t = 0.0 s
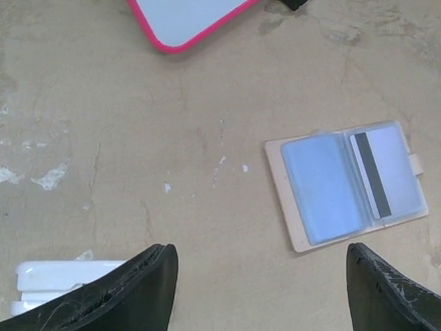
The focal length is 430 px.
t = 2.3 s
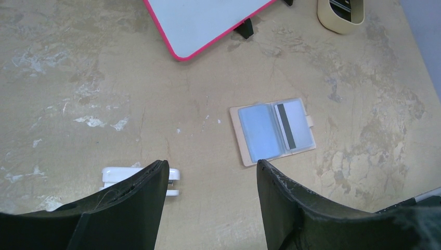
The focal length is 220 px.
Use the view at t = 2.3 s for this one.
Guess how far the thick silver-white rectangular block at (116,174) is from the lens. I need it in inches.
11.5 inches
